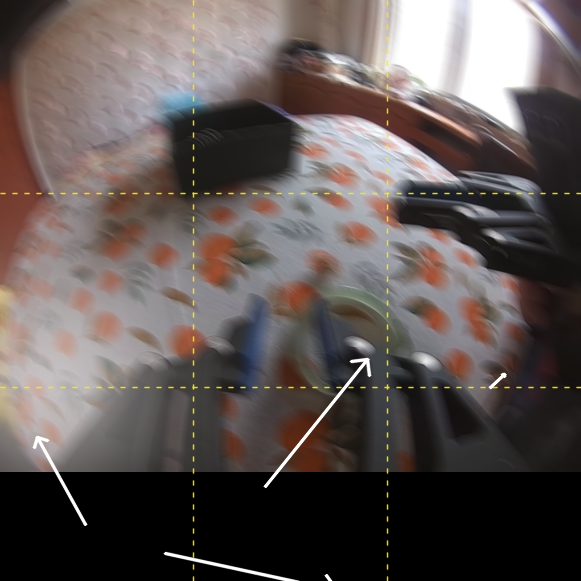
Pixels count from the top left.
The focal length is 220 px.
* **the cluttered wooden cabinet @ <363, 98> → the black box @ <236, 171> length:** 146 cm
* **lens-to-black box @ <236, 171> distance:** 20 cm
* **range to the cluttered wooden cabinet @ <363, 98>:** 120 cm
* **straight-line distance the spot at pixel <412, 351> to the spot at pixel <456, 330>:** 5 cm
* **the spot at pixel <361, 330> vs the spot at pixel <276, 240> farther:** the spot at pixel <276, 240>
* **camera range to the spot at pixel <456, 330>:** 13 cm
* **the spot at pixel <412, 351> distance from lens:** 12 cm
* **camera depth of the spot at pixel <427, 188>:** 14 cm
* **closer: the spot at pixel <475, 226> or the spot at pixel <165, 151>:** the spot at pixel <475, 226>
